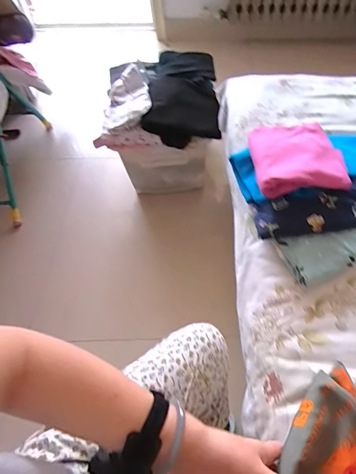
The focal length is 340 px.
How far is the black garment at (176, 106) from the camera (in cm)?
116.3
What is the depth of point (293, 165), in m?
0.67
